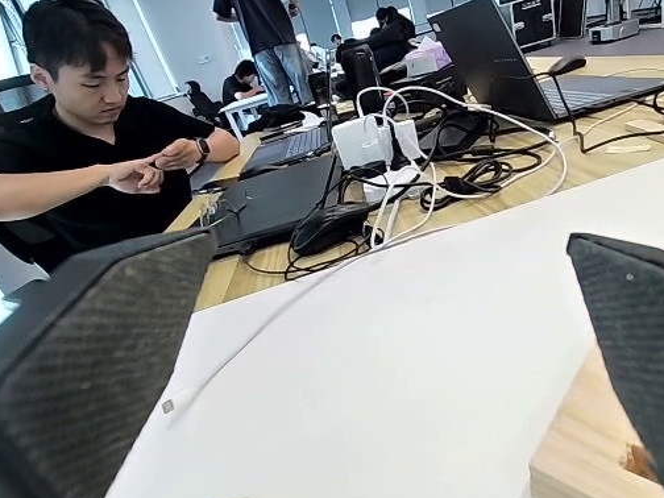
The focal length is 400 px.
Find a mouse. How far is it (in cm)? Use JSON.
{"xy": [336, 223], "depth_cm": 49.7}
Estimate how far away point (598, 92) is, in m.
0.77
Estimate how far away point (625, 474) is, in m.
0.16
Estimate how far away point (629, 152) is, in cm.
52.1
